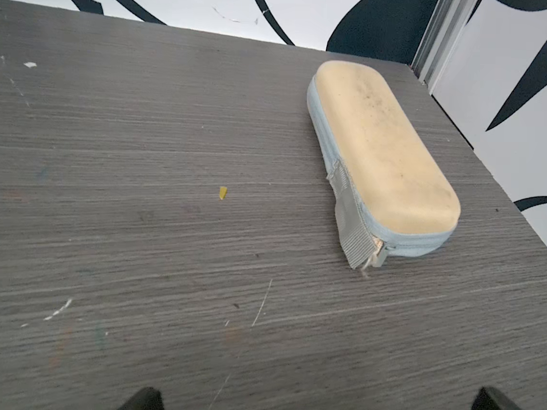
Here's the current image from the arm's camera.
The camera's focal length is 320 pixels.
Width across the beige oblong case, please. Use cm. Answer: about 7.3 cm
